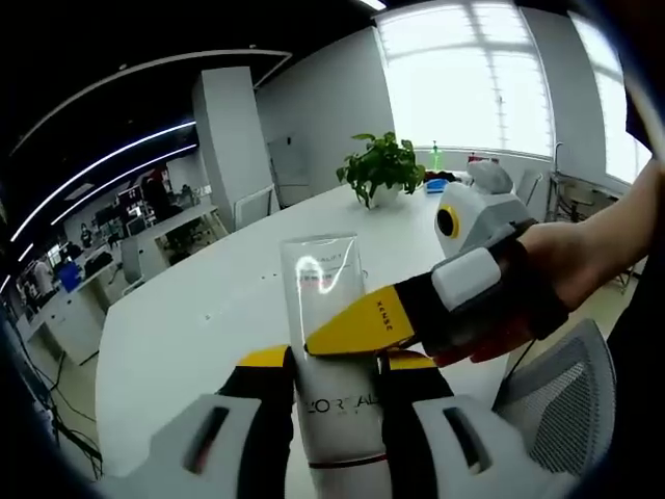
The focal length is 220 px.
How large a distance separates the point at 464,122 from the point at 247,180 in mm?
2708

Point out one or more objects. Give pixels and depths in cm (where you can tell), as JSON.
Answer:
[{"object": "grey mesh chair", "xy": [566, 385]}, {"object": "white table", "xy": [187, 333], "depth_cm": 42.9}, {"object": "potted plant", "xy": [381, 166], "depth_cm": 83.3}]

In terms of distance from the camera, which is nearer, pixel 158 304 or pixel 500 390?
pixel 500 390

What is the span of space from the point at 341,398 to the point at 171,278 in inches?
37.62

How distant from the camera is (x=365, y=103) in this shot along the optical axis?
2.188 meters

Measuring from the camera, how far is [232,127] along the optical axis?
2.293 metres

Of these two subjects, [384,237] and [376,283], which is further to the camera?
[384,237]

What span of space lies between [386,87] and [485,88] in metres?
1.119

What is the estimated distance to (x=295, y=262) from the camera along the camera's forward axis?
0.131 meters

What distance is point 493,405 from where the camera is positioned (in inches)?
7.27

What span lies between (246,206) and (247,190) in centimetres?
176.0

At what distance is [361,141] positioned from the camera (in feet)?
8.155

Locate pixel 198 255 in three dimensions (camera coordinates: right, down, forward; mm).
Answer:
(-657, 32, 895)

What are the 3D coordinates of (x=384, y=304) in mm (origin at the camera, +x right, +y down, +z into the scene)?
(22, 25, 96)

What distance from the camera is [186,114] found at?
316.9cm

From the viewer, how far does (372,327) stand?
0.303 ft

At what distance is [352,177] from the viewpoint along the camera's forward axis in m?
0.960

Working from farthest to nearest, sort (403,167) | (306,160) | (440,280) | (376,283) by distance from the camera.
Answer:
(306,160) > (403,167) > (376,283) > (440,280)
